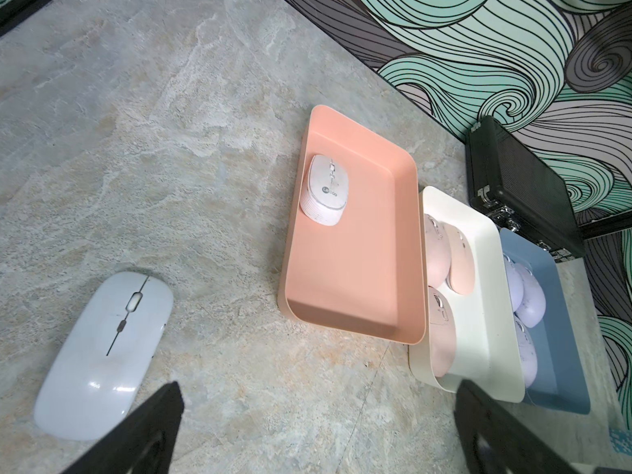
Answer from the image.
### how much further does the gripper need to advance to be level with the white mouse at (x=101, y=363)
71 mm.

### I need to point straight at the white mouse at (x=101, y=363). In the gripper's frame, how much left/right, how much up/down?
152 mm left, 74 mm down.

